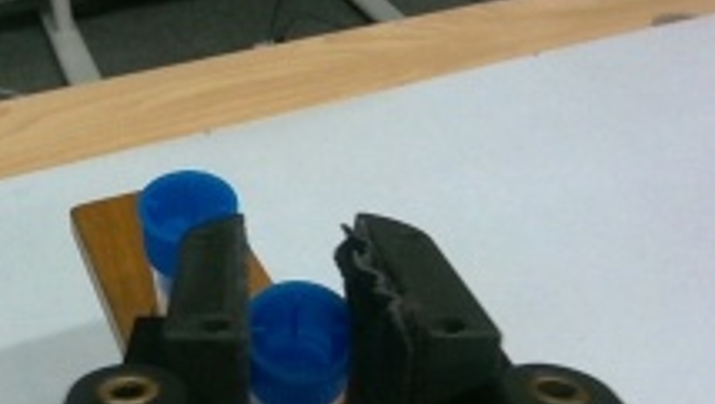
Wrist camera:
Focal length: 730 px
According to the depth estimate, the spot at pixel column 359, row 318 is 9.1 centimeters from the camera.
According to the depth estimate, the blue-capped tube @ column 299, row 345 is 9.1 centimeters from the camera.
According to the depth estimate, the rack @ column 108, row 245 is 16.0 centimeters from the camera.
